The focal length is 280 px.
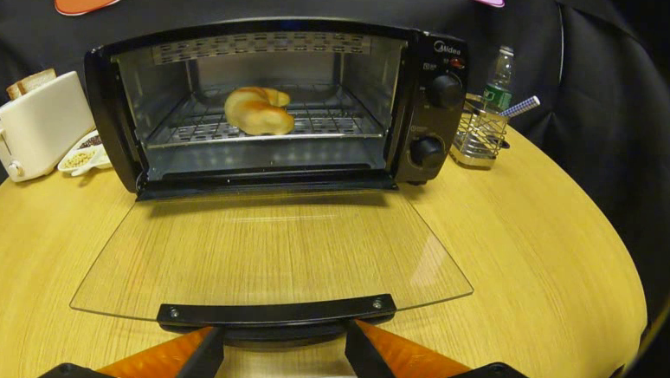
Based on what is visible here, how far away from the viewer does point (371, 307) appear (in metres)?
0.160

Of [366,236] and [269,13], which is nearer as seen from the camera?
[366,236]

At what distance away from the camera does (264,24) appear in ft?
0.544

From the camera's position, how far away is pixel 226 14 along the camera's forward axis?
1.439 ft

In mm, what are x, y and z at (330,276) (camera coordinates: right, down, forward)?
(-2, 79, 212)

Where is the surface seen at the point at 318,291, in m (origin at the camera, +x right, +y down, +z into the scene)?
(-0.011, 0.089, 0.199)

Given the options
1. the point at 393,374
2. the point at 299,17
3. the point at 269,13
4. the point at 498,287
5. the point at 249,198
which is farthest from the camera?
the point at 269,13

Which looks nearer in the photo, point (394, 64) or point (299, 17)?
point (299, 17)

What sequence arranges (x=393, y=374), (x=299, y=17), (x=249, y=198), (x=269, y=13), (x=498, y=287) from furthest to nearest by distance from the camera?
(x=269, y=13)
(x=249, y=198)
(x=498, y=287)
(x=299, y=17)
(x=393, y=374)

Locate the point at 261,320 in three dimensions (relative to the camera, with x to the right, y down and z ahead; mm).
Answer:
(-41, 89, 143)

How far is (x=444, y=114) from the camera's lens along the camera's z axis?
234 mm

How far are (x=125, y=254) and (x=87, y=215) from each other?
99 millimetres

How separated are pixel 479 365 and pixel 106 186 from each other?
0.451 metres

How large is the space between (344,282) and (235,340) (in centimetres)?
10.0

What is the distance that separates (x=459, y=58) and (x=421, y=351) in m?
0.244

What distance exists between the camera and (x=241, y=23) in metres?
0.161

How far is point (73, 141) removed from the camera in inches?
12.54

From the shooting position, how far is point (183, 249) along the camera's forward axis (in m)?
0.213

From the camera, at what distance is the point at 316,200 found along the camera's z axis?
0.286 meters

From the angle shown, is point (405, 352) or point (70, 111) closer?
point (405, 352)

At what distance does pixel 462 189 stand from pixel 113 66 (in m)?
0.400

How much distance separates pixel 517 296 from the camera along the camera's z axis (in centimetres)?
20.2

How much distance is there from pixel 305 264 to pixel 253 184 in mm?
102
